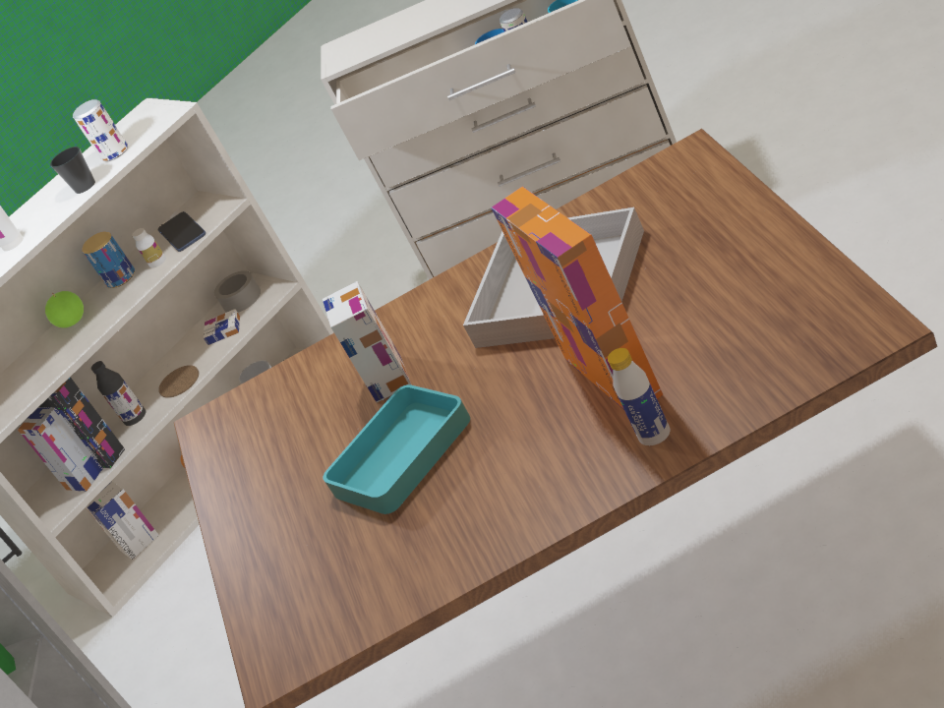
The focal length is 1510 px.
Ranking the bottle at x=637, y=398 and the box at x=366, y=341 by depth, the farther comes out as the box.
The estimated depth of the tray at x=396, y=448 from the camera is 7.5 feet.
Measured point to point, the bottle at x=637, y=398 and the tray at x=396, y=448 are 1.4 feet apart.
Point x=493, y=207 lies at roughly 7.0 feet from the camera.
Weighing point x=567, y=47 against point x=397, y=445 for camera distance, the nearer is point x=397, y=445.
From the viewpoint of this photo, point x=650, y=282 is 7.7 feet away.
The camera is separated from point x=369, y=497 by 7.2 feet.
